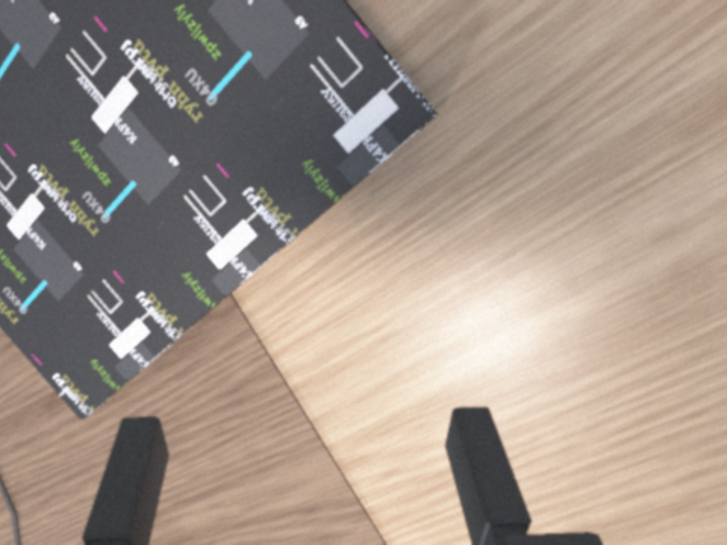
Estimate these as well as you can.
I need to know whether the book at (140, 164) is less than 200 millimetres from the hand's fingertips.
yes
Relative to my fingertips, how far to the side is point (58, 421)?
12.8 centimetres to the left or so.
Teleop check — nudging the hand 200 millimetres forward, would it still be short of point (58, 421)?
no
